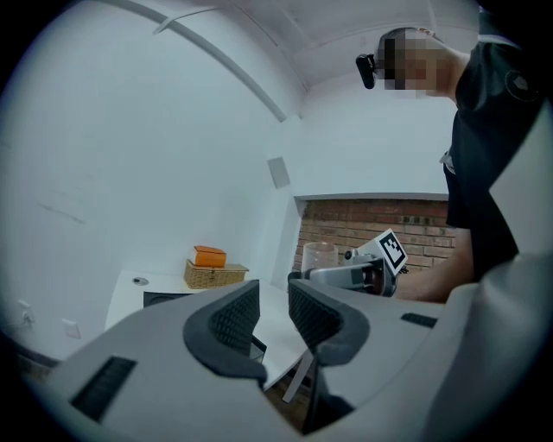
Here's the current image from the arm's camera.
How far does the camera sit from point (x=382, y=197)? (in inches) 25 inches
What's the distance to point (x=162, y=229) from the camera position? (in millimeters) 473 millimeters
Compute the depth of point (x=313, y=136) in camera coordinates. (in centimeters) 98 centimeters
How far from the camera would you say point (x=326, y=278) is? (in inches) 6 inches
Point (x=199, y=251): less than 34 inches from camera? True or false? true
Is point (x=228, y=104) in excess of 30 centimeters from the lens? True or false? true
